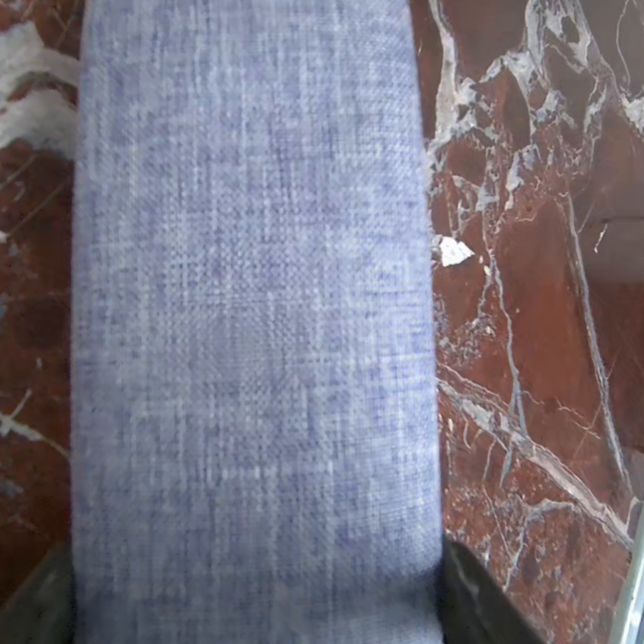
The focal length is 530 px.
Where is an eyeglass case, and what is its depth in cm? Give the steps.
Location: (257, 294)
Endpoints: (72, 316), (432, 316)
Apparent size = 432 - 72 = 360 px
Real size: about 5.9 cm
Depth = focal length * real size / apparent size = 530 * 5.9 / 360 = 8.7 cm
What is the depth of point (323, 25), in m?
0.09
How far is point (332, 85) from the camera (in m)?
0.09
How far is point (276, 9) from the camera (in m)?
0.09
